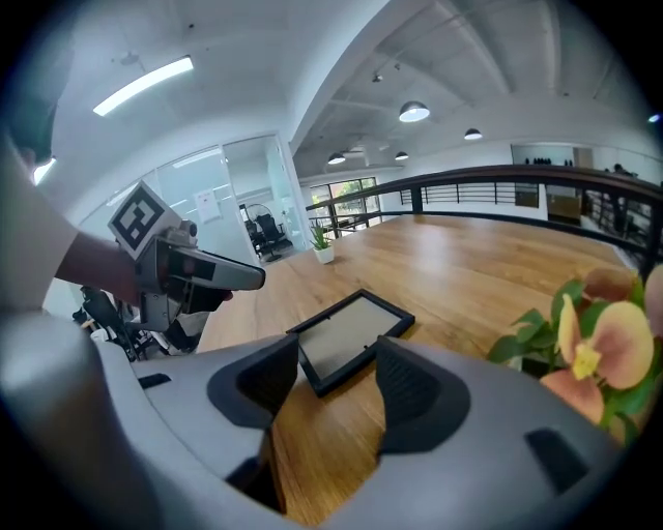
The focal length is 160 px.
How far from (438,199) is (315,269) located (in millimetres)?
6360

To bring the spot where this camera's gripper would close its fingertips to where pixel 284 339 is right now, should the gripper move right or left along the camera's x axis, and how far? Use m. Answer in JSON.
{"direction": "left", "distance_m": 0.027}

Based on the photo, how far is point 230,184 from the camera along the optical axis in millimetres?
2051

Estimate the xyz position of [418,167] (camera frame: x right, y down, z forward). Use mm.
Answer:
(3209, -3567, 5023)

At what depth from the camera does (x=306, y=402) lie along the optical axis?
0.129m

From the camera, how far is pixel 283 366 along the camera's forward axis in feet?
0.287

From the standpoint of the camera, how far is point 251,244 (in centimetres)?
241.0

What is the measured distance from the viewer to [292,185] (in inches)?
95.29

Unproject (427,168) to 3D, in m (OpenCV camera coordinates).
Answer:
(3.425, -3.390, 4.740)

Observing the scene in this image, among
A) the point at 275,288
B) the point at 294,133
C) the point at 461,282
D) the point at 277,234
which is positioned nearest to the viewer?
the point at 461,282

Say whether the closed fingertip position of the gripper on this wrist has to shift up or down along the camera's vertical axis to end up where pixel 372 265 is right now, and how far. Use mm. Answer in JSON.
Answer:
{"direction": "up", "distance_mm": 41}

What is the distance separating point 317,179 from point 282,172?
2503mm

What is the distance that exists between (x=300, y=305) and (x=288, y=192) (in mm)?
2700

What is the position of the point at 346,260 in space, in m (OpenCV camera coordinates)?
(0.037, -0.001, 0.450)

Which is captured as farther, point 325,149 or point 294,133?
point 325,149

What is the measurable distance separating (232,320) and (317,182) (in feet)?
16.828

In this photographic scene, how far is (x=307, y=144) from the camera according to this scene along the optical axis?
12.806 ft

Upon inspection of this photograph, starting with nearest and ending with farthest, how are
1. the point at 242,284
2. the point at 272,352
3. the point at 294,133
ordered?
1. the point at 272,352
2. the point at 242,284
3. the point at 294,133

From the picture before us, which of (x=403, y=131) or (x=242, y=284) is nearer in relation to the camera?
(x=242, y=284)

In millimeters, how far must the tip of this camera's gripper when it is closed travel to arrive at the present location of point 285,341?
28

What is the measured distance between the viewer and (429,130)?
12.449 feet

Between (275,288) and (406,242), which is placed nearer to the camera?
(275,288)

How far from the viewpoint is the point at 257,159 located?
249.4 cm

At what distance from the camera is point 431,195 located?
5110 mm

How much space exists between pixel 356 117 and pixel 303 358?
16.293 ft

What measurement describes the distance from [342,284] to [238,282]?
218mm

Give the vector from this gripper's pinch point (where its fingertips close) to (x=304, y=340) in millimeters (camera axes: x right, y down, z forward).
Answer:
(-35, 59, 97)
